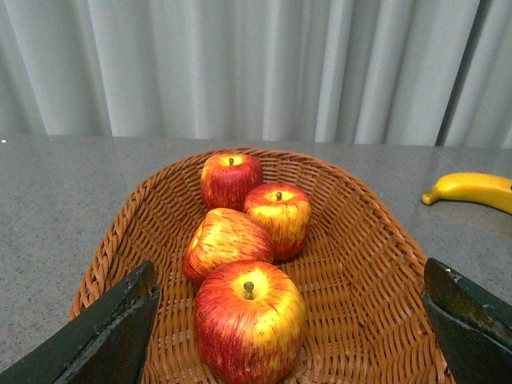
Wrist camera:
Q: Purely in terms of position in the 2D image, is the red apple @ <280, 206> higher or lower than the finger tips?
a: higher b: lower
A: a
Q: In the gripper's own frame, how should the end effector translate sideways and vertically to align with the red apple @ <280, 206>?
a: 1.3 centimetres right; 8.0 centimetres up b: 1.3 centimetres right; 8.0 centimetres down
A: b
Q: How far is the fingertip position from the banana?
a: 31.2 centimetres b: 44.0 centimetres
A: b
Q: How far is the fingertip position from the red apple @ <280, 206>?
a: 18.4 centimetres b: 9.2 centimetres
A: a
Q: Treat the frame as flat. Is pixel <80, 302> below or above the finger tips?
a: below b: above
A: a
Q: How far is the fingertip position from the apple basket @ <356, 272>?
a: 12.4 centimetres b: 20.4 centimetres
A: b
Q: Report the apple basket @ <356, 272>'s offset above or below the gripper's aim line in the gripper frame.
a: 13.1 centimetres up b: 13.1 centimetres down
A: b
